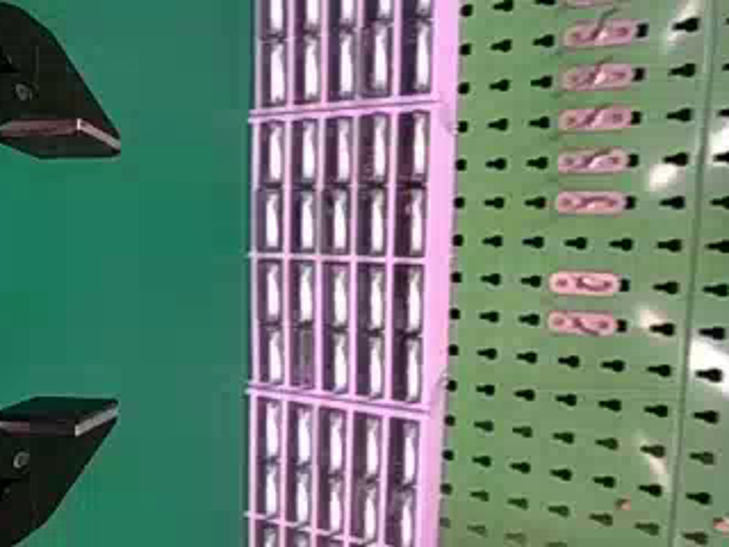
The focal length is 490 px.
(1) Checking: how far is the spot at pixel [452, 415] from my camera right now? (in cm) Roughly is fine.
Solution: 69 cm
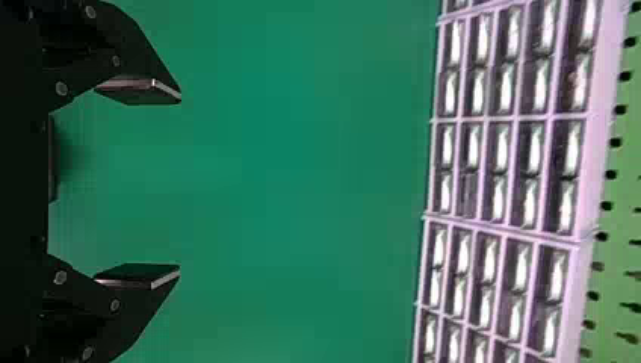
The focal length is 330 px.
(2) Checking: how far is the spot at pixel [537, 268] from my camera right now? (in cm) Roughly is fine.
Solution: 45 cm
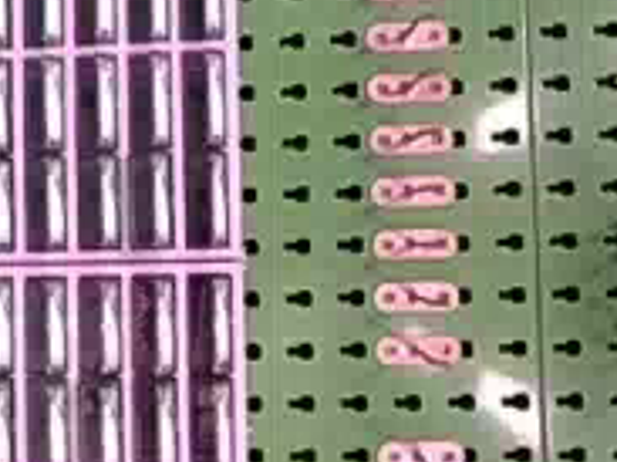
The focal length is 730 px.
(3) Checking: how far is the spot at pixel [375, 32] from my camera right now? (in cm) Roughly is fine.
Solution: 71 cm
